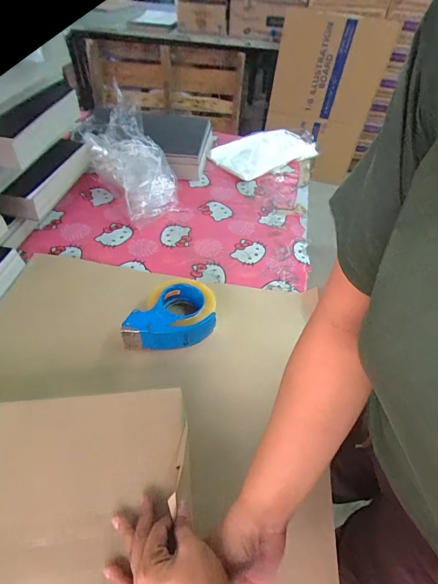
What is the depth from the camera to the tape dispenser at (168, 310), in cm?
61.4
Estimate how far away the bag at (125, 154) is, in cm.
83.9
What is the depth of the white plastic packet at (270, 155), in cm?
107.5
